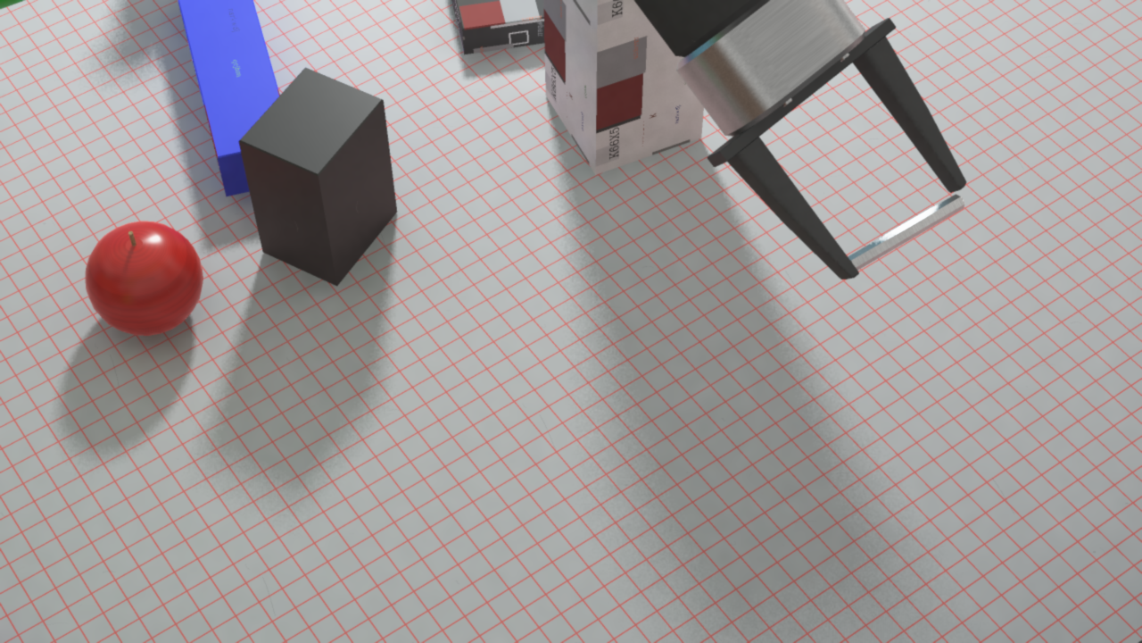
Looking at this photo, is point [286, 370] or point [83, 23] farther from where the picture was taken?
Options: point [286, 370] | point [83, 23]
Answer:
point [83, 23]
Looking at this photo, is point [902, 4] or point [246, 324] farther from where the picture was taken?
Options: point [246, 324] | point [902, 4]
Answer:
point [902, 4]
What's the spatial distance between the box at [320, 175] and point [902, 4]?
Options: 44 cm | 31 cm
Answer:
44 cm
Is the box at [320, 175] less than 170 cm away from where the picture was taken?
Options: Yes | No
Answer:
Yes
How much is the distance from point [209, 96] to point [286, 370]?
Options: 19 cm | 30 cm
Answer:
19 cm
